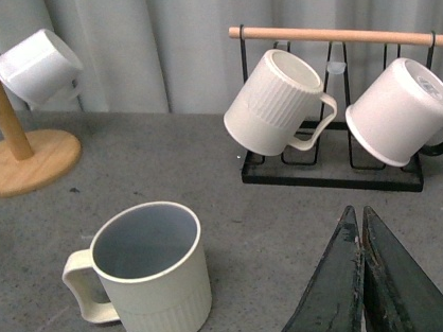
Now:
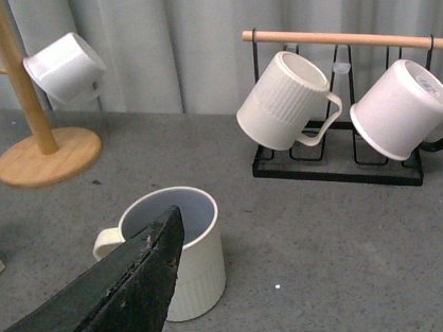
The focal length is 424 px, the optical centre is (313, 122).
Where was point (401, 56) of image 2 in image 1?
[399, 52]
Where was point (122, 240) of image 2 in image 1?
[93, 264]
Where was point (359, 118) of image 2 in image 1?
[355, 122]
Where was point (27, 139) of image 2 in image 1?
out of view
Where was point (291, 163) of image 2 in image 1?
[284, 168]
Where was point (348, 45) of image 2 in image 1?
[343, 42]
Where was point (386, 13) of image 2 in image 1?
[383, 8]
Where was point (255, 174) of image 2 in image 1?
[245, 180]
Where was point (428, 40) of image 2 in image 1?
[429, 37]
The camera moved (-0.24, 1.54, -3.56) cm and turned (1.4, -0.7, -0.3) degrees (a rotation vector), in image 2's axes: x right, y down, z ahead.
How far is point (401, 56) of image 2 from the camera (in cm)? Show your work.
In image 1: (399, 52)
Lens distortion: small
With the camera's turn undone = (399, 52) rotated by (-1.4, 0.7, 0.3) degrees = (404, 63)
Shift in y = 63 - 56 = 7 px, too small to triangulate
Estimated depth ≈ 55.2 cm
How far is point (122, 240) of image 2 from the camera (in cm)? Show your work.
In image 1: (93, 264)
Lens distortion: small
With the camera's turn undone = (93, 264) rotated by (-1.4, 0.7, 0.3) degrees = (97, 274)
Shift in y = 274 - 240 = 34 px
Pixels from centre = 274 - 122 = 152 px
Depth = (focal length * move down - pixels from centre * move ahead) / shift = (424 * 1.54 - 152 * (-3.56)) / 34 = (652.96 - (-541.12)) / 34 = 1194.08 / 34 = 35.1 cm
